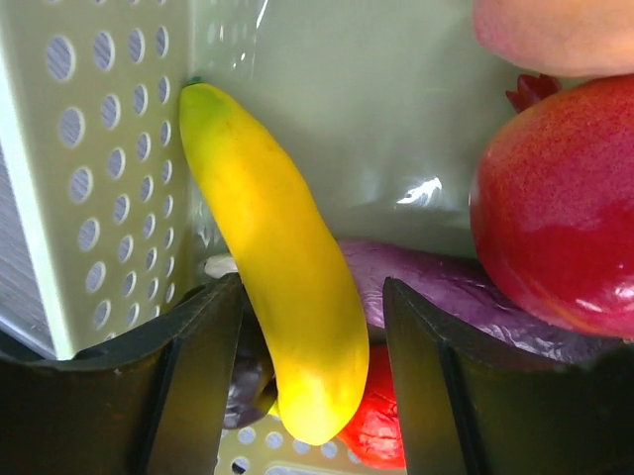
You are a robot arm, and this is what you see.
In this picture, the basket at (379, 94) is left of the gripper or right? right
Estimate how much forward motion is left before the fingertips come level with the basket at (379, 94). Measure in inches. 2.1 inches
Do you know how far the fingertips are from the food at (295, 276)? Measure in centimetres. 1.9 centimetres
